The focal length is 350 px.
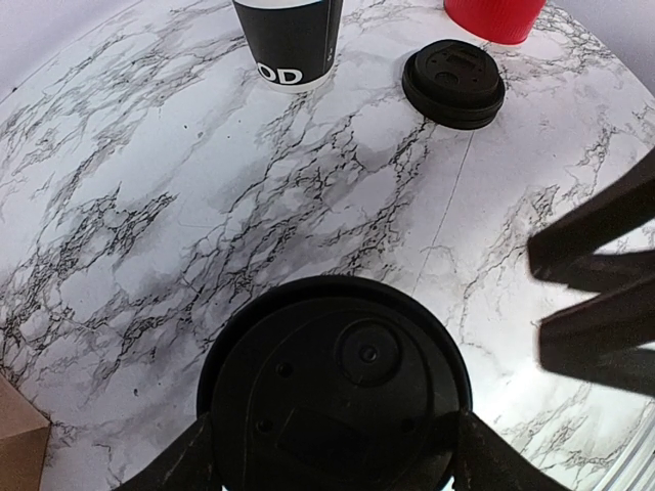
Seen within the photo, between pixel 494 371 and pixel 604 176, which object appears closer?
pixel 494 371

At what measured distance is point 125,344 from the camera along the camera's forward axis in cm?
20.6

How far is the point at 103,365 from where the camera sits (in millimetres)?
200

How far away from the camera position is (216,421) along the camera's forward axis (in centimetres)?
8.6

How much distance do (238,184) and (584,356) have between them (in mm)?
231

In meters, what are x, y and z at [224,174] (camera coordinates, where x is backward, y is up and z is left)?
(-0.243, 0.058, 0.080)

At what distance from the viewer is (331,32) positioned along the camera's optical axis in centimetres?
21.5

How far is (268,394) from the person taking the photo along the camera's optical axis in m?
0.088

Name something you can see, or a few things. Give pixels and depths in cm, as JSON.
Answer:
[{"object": "spare black lid", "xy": [452, 83], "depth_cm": 24.1}]

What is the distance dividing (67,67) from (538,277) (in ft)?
1.603

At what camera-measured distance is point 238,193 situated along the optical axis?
238mm

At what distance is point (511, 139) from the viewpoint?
0.258 m

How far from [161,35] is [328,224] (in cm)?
29.4

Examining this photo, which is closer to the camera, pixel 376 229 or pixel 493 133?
pixel 376 229

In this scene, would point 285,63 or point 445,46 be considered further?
point 445,46

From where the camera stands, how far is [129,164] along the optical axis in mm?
246

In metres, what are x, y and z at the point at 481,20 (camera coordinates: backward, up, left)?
(-0.281, 0.240, -0.153)

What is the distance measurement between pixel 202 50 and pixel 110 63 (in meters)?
0.115
